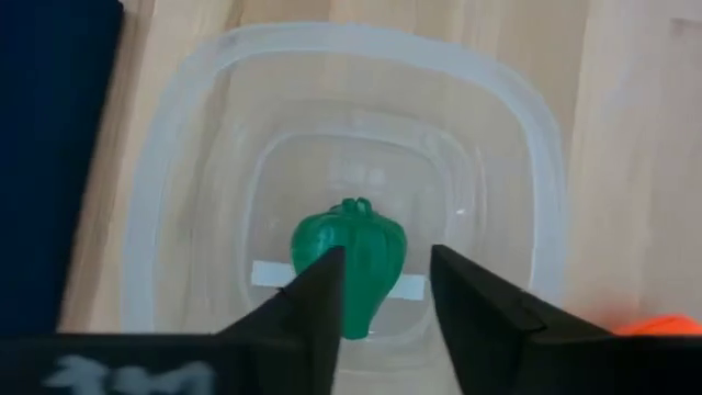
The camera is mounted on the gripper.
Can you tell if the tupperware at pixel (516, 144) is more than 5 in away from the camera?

Yes.

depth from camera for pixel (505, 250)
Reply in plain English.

Somewhere near 7.3 in.

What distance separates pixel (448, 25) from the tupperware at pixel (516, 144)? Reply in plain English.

2.9 in or so.

